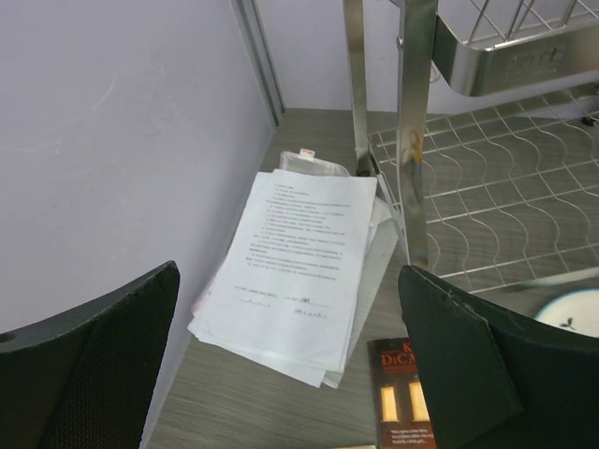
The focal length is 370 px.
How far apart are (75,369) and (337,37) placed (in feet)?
2.083

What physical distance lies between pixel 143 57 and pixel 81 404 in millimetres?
422

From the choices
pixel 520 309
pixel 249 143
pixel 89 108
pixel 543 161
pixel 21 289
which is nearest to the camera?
pixel 21 289

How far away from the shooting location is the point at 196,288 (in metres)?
0.568

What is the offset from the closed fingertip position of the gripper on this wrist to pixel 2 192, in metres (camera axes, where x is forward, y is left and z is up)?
(0.142, 0.236, 0.046)

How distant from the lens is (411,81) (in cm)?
24.3

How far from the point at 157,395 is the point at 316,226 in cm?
32.2

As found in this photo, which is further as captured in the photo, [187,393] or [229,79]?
[229,79]

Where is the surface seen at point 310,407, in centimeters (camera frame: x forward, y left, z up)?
(44.6, -1.2, -22.1)

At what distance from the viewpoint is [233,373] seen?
48.5 cm

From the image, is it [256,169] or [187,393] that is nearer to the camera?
[187,393]

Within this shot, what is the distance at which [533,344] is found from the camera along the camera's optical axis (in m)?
0.069

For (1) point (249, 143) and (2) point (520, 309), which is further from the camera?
(1) point (249, 143)

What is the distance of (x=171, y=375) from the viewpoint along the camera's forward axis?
0.499 m

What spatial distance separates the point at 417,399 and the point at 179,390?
306 millimetres

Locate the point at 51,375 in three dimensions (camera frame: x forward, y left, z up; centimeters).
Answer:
(7.0, 4.8, -2.9)

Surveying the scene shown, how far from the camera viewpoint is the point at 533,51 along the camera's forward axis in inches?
7.38

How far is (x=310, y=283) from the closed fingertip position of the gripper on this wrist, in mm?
387

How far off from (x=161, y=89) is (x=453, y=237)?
0.420 metres

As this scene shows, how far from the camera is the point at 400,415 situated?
1.350 ft

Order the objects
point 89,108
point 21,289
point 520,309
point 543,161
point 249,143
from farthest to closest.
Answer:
point 249,143 > point 543,161 > point 520,309 > point 89,108 > point 21,289

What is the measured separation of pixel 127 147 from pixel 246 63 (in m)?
0.307

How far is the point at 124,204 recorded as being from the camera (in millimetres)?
412

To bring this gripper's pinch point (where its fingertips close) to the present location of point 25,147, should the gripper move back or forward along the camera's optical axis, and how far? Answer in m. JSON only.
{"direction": "forward", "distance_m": 0.154}

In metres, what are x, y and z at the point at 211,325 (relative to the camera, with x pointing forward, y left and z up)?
(0.523, 0.126, -0.142)

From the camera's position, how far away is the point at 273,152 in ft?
2.285

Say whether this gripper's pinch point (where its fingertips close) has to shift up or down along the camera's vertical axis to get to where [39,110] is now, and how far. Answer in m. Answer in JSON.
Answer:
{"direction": "up", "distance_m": 0.117}
